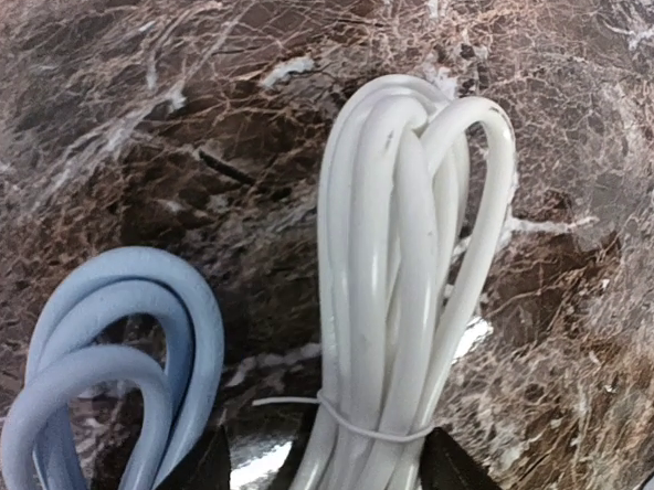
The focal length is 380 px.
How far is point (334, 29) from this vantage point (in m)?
0.10

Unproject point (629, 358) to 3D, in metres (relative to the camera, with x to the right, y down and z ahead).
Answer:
(0.139, 0.051, 0.131)

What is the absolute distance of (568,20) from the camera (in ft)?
0.36

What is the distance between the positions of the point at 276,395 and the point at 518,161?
0.341ft

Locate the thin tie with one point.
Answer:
(351, 423)

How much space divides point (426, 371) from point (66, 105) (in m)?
0.12

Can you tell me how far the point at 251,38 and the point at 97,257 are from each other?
71 millimetres

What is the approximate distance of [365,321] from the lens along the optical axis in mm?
73

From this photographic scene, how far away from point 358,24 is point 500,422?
141 millimetres

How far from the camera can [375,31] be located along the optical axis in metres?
0.10

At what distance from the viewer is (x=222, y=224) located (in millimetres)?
96

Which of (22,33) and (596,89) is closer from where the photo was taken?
(22,33)

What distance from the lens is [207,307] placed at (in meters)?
0.09

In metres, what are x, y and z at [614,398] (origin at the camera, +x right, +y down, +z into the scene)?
(0.135, 0.071, 0.131)

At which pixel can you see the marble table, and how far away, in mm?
(141, 116), 89 mm

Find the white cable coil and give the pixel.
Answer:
(401, 270)

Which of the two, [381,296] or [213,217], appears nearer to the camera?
[381,296]

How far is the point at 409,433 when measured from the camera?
3.08 inches

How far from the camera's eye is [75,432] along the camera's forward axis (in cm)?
9.2
